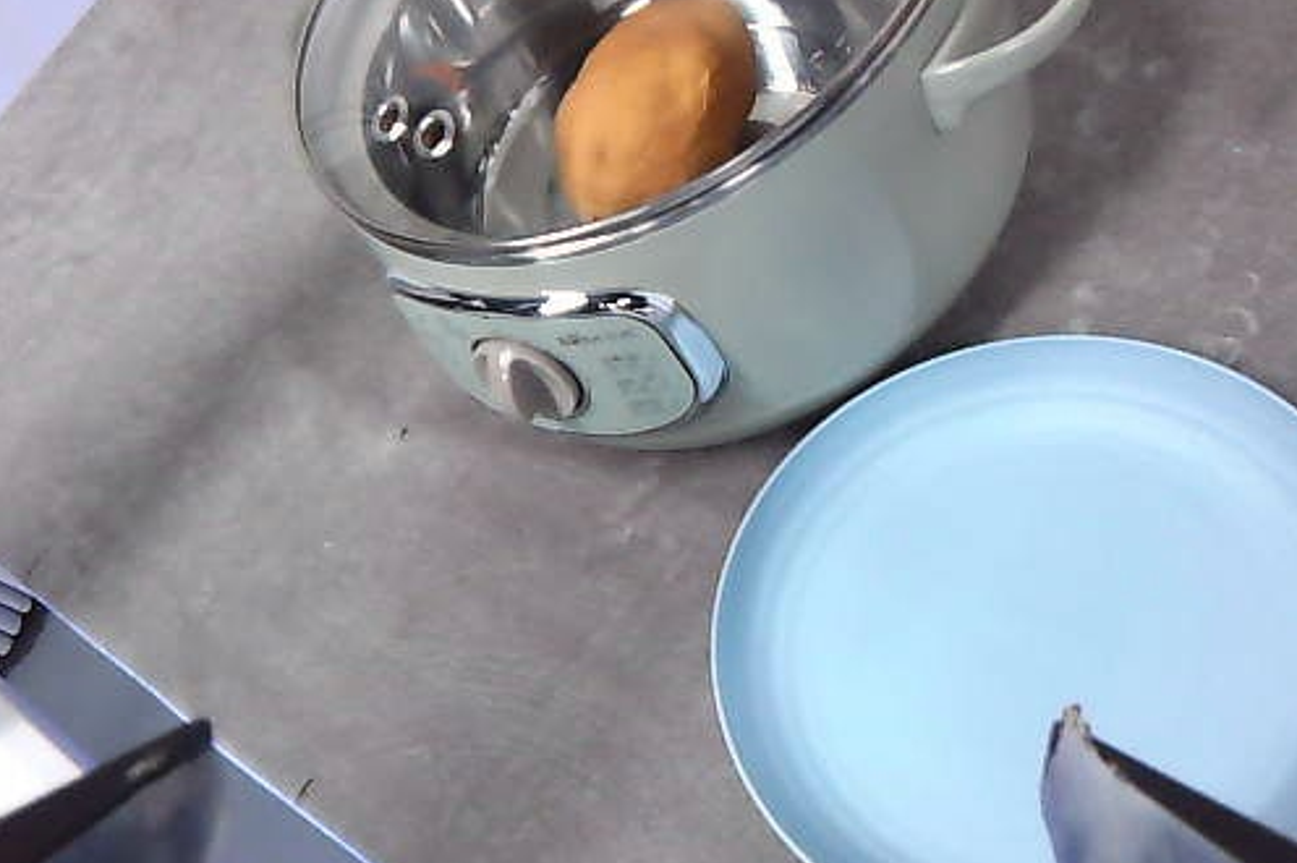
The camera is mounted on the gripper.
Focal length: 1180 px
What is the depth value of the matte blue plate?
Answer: about 39 cm
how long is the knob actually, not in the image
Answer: about 4 cm
